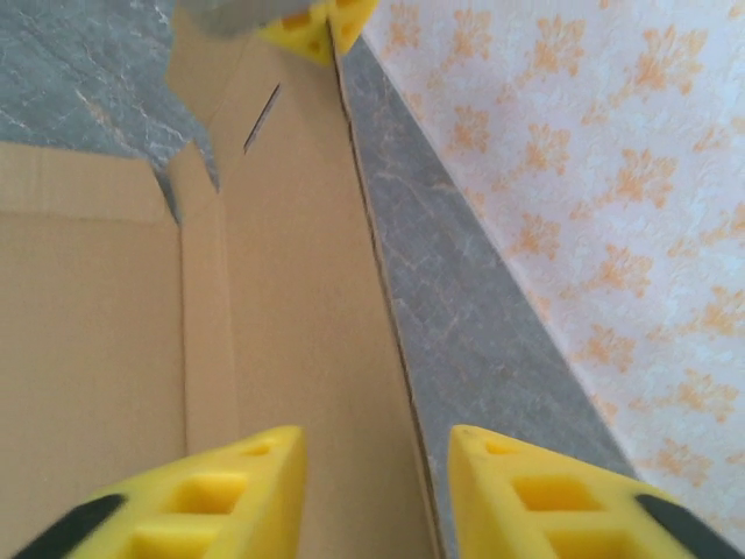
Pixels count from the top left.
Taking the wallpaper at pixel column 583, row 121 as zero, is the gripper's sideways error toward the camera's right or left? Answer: Left.
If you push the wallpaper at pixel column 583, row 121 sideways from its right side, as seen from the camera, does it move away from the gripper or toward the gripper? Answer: Toward the gripper.
